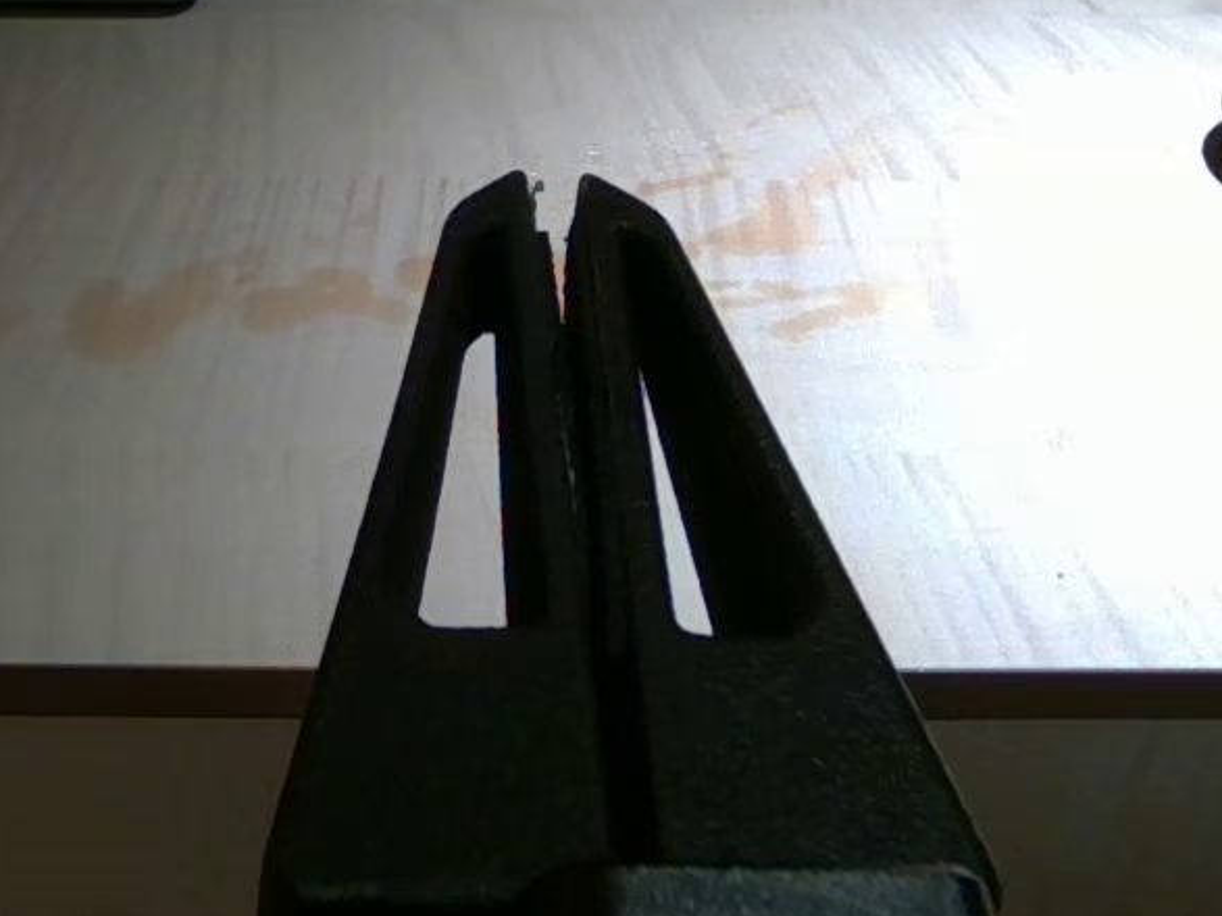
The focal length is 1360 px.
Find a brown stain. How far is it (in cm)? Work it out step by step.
Position in the image: (125, 323)
Endpoints: (64, 328), (218, 302)
Apparent size = √((218 - 64)² + (328 - 302)²) = 156 px
Real size ≈ 4.6 cm
Depth = focal length × real size / apparent size = 1360 × 4.6 / 156 = 40.1 cm
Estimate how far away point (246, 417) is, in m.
0.38
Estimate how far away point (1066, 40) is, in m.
0.55
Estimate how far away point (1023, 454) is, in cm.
36.7
